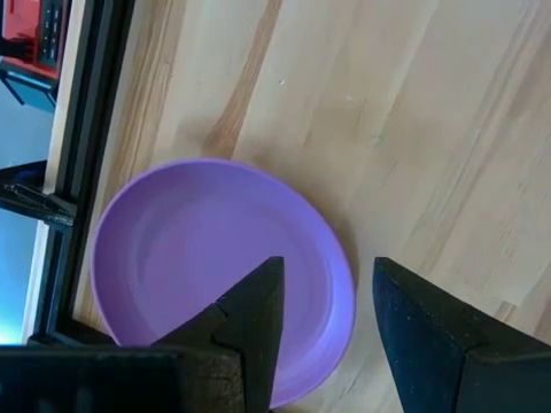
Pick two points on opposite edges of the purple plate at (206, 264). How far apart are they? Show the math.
Physical span ~ 19.3 cm
Edges: (100, 220), (353, 324)
Apparent span = sqrt((353 - 100)**2 + (324 - 220)**2) = 274 px
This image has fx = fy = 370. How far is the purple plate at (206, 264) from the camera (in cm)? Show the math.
Distance from the camera = focal length * physical span / apparent span = 370 * 19.3 / 274 = 26.1 cm
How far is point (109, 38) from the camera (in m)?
0.242
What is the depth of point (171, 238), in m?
0.284
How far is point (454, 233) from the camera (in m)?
0.248
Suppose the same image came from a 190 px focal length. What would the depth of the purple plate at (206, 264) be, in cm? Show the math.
Distance from the camera = focal length * physical span / apparent span = 190 * 19.3 / 274 = 13.4 cm
